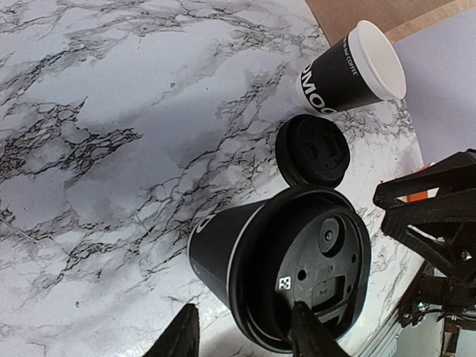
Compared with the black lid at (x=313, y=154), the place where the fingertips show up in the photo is lower.
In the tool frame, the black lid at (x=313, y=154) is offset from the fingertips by 7 centimeters to the right, 1 centimeter up and 18 centimeters forward.
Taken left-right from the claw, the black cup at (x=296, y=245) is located 2 centimeters to the right.
